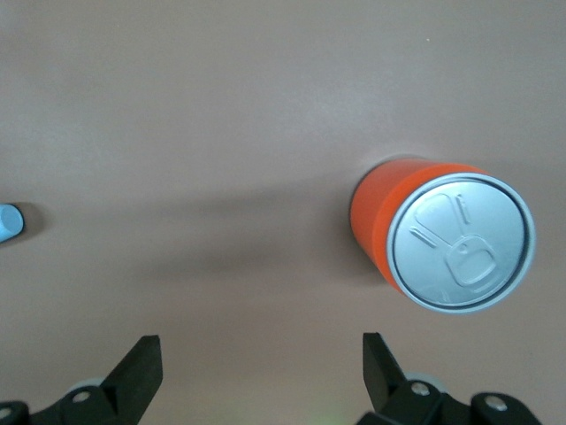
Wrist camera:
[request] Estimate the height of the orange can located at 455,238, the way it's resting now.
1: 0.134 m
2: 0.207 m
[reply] 2
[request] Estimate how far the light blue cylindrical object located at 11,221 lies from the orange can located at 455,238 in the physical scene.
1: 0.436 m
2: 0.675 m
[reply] 2
